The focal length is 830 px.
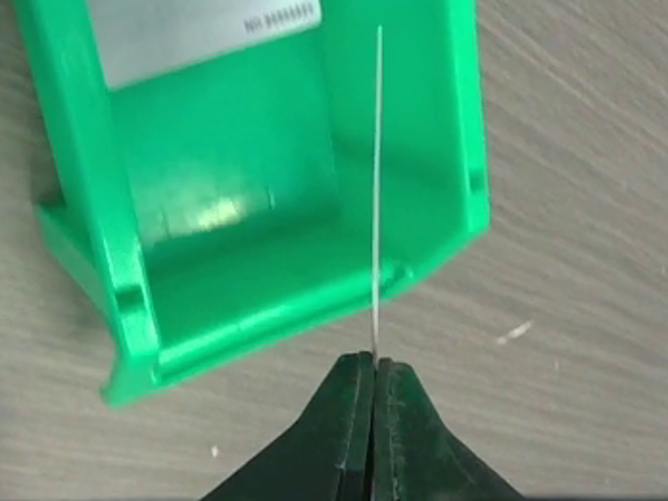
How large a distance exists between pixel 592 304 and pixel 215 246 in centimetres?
22.2

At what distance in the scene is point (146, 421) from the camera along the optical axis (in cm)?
31.2

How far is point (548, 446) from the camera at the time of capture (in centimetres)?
44.6

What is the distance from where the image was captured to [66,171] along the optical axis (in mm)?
250

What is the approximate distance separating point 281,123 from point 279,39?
3.0 centimetres

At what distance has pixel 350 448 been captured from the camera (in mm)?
96

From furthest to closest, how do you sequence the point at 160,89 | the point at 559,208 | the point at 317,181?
the point at 559,208
the point at 317,181
the point at 160,89

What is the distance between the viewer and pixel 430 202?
0.901 ft

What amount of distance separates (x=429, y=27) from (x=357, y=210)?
8.9cm

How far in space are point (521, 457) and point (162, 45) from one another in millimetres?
295

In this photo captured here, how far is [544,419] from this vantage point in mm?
438

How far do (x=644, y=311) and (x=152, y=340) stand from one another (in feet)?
1.073

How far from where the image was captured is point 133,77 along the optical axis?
0.250 m

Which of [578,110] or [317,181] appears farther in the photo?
[578,110]

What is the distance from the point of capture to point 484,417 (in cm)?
41.2

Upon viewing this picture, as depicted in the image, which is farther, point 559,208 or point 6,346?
point 559,208

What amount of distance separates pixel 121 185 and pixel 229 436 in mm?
160

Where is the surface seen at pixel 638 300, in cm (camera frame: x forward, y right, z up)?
(45.3, 17.0, -2.8)

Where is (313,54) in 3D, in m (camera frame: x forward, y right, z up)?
(0.302, -0.007, 0.071)

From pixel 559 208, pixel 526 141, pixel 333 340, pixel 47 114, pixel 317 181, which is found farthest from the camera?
pixel 559 208

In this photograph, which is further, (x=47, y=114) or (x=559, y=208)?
(x=559, y=208)

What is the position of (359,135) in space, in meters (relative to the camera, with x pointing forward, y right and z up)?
(0.299, 0.010, 0.041)

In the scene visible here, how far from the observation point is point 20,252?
0.271 m
